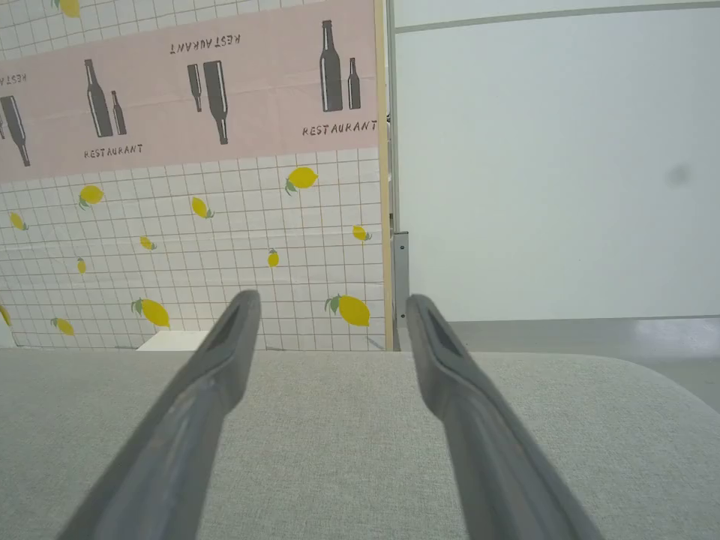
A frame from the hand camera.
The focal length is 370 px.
(1) Please report the distance between the lens and the surface at [523, 317]. Report lengths in inches. No need to be exact. Answer in JSON.
Solution: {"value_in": 44}
(2) Please report the distance between the lens and the surface at [436, 34]. Report lengths in inches. No need to be exact. Answer in JSON.
Solution: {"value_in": 36}
(3) Please report the distance between the lens and the surface at [124, 210]. Report lengths in inches. No need to be exact. Answer in JSON.
Solution: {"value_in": 37}
(4) Please report the distance between the lens and the surface at [402, 468]. Report lengths in inches. No need to be exact. Answer in JSON.
Solution: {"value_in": 12}
(5) Please report the distance between the lens and the surface at [225, 112]. Report lengths in inches. No need to be exact. Answer in JSON.
Solution: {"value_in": 33}
(6) Please report the distance between the lens and the surface at [29, 142]. Report lengths in inches. No need to be exact. Answer in JSON.
Solution: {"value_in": 35}
